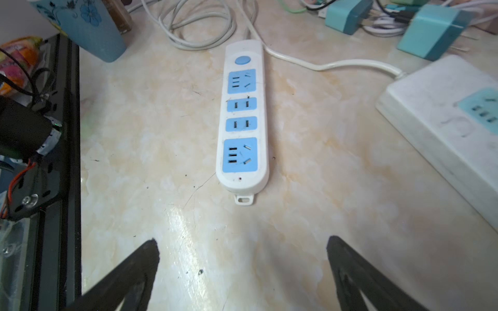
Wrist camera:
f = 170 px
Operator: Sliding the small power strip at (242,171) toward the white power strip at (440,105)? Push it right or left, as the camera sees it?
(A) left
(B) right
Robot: (B)
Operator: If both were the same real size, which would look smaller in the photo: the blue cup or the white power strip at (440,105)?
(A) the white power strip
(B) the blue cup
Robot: (B)
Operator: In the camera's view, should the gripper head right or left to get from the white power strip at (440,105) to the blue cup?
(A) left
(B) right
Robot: (A)
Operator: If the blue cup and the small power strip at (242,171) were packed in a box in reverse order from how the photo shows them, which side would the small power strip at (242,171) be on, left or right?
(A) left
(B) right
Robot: (A)
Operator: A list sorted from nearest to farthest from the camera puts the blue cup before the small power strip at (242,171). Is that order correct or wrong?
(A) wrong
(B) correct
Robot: (A)
